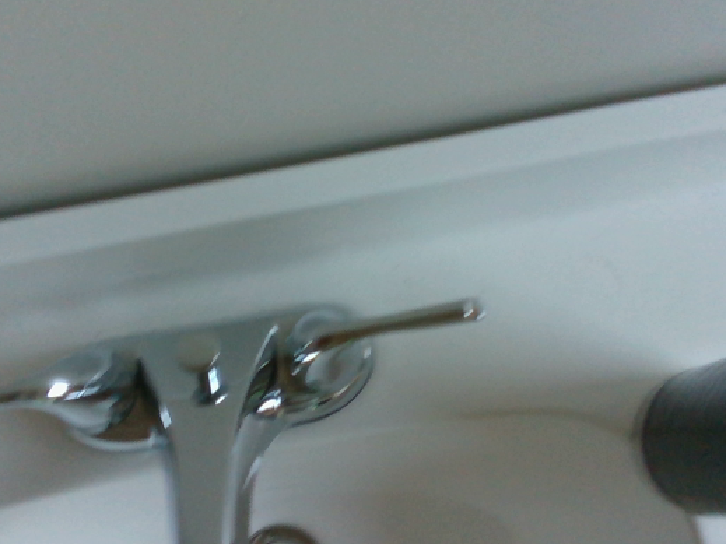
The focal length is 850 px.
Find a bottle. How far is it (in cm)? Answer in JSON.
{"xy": [716, 431], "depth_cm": 29.2}
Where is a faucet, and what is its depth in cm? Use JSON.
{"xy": [210, 420], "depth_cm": 34.3}
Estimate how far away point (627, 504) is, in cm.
37.3
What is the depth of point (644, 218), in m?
0.39
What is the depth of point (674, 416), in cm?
33.5
